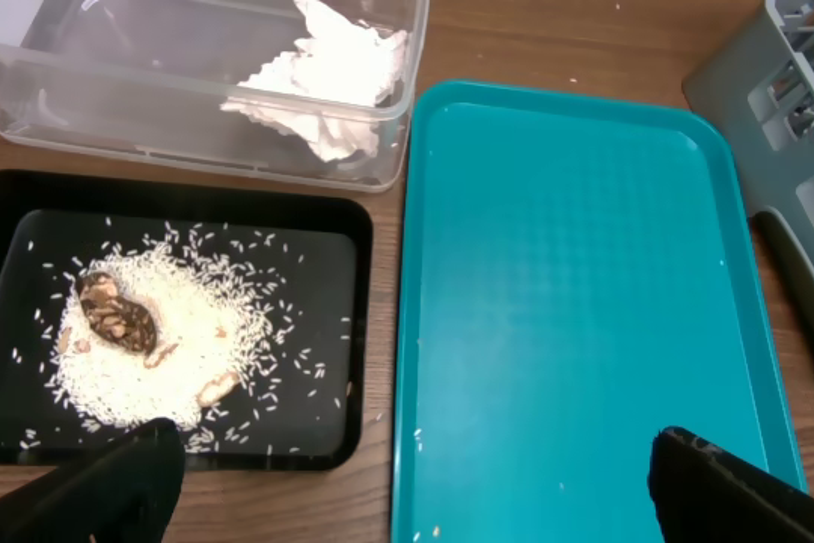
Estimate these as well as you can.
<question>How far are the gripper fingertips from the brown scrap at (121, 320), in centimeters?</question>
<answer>approx. 29.0 cm</answer>
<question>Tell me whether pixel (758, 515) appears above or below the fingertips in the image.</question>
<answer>below</answer>
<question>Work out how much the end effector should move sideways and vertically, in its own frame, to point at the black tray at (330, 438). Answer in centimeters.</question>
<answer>left by 5.9 cm, then down by 17.4 cm</answer>
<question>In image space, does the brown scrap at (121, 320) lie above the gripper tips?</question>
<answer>yes</answer>
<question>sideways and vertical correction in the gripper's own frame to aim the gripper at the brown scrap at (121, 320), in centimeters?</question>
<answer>left by 19.1 cm, then down by 9.3 cm</answer>
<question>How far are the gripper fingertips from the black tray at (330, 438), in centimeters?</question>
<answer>approx. 25.6 cm</answer>
